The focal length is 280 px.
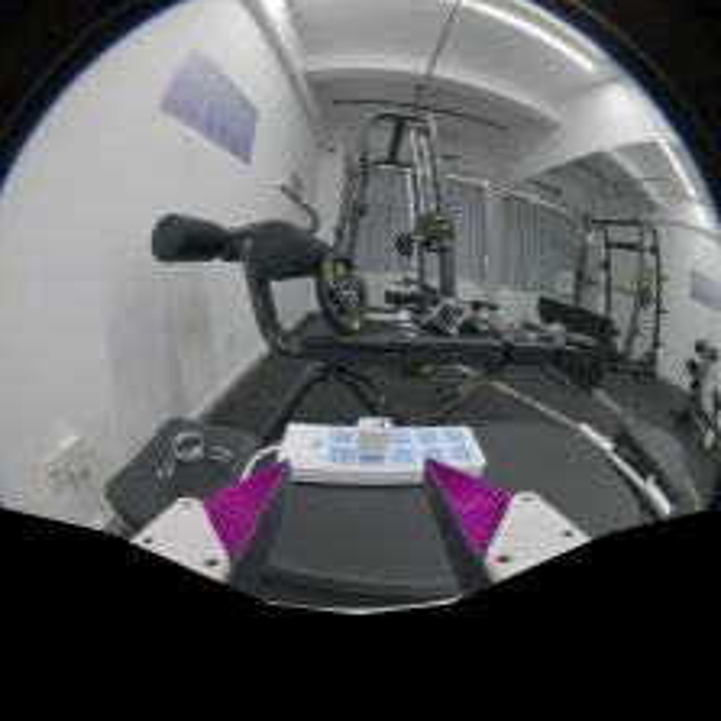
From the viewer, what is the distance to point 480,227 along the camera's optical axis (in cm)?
412.3

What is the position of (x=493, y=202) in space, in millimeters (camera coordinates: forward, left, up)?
(3866, -2260, 2688)

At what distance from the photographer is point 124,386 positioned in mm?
716

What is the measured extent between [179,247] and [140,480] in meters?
0.576

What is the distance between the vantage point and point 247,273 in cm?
86.2

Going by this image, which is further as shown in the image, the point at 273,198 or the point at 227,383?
the point at 273,198

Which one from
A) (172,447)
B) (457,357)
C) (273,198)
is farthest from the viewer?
(273,198)

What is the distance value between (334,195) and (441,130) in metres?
2.025

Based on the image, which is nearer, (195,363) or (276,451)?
(276,451)

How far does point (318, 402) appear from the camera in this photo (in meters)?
1.716

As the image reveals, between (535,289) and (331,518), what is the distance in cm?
548.9

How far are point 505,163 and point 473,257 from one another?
5.900ft

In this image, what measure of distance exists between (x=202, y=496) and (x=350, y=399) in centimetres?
149.4

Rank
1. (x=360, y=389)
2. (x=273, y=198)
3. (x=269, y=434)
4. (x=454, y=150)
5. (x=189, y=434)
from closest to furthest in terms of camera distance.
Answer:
(x=189, y=434) → (x=360, y=389) → (x=269, y=434) → (x=273, y=198) → (x=454, y=150)

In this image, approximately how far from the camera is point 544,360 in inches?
34.50

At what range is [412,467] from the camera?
1.188 feet

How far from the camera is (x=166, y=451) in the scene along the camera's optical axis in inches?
14.60

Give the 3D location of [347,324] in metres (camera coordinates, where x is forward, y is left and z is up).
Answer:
(0.847, 0.039, 0.107)

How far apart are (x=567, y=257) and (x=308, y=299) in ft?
16.302

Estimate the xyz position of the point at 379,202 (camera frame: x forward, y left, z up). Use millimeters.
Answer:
(4000, -311, 2519)

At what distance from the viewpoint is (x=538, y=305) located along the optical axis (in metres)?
2.830

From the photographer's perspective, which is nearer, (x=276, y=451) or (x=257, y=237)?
(x=276, y=451)

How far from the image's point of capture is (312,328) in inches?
37.76
